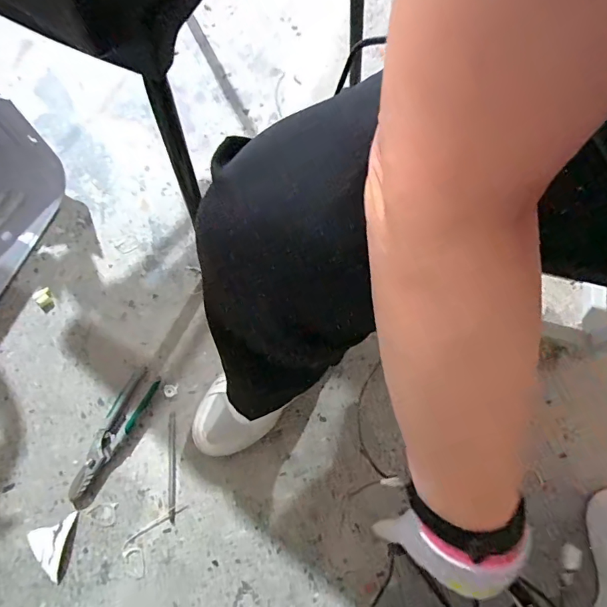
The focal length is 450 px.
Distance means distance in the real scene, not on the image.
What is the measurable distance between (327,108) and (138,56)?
191 mm

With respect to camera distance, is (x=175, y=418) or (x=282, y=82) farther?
(x=282, y=82)

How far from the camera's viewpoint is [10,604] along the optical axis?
563mm

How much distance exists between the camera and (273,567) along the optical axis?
0.598 m

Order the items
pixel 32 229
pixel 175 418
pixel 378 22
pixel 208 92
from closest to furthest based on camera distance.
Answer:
pixel 175 418
pixel 32 229
pixel 208 92
pixel 378 22

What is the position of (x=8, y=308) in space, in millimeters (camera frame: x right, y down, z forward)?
(-461, 8, 697)

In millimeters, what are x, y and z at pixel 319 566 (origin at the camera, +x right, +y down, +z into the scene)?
(22, 352, 598)

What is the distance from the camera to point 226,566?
596mm

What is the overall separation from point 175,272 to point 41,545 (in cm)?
42.1

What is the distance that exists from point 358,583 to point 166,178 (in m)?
0.709

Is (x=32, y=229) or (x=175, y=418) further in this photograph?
(x=32, y=229)

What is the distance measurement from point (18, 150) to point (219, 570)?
693 mm

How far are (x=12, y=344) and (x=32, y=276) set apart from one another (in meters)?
0.115

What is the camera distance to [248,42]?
3.080 ft

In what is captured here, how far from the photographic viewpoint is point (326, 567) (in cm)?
59.8

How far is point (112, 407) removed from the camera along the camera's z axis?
0.652 meters

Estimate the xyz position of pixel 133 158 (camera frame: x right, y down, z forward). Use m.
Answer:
(-0.309, -0.264, 0.811)

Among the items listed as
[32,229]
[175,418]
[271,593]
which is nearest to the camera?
[271,593]

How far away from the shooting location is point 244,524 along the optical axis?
2.020ft

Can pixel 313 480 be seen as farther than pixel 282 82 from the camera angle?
No

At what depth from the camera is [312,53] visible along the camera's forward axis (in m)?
0.942

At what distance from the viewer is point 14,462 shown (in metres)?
0.626

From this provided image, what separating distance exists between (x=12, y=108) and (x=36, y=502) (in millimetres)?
566
